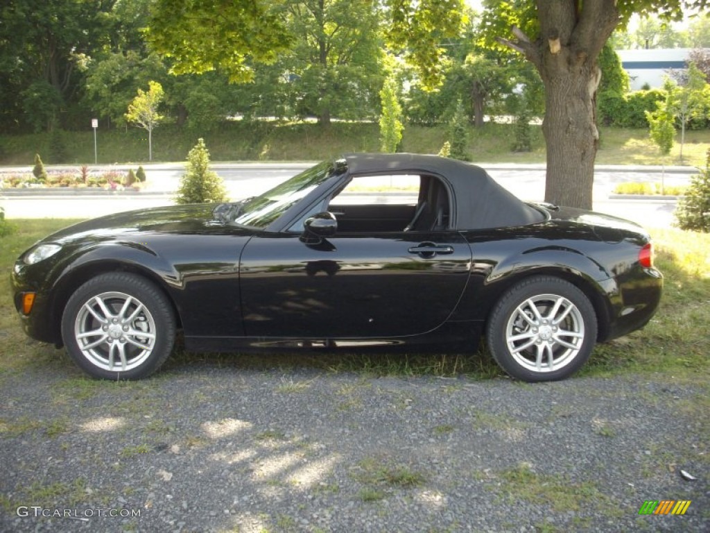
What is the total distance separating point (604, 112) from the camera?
3891 centimetres

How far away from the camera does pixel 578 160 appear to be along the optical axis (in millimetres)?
7707

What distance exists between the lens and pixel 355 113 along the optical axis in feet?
125

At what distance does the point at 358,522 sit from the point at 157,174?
27227 mm

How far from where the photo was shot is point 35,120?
138 feet

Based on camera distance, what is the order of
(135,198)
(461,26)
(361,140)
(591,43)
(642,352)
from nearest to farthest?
(642,352) → (591,43) → (461,26) → (135,198) → (361,140)

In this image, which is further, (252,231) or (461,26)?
(461,26)

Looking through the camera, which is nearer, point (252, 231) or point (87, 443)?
point (87, 443)

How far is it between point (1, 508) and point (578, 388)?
326 centimetres

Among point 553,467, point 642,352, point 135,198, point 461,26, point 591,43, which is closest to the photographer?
point 553,467

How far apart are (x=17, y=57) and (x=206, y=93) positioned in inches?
519

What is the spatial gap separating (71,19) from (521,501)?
4504 centimetres

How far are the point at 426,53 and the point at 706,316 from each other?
24.1ft

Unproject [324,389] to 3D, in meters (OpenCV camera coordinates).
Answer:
(-0.19, 0.77, 4.10)

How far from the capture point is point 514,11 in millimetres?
10359

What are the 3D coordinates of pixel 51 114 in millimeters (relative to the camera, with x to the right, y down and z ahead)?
(-19338, -9658, 41812)

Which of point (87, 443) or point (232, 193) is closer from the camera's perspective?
point (87, 443)

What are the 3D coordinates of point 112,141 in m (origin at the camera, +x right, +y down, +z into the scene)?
(-15.25, -7.88, 41.28)

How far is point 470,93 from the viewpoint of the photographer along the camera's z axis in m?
39.8

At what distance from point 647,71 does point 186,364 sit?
173 ft

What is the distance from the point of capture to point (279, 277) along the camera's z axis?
422 centimetres

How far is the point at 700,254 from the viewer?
7.84 metres

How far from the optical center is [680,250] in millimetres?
8062
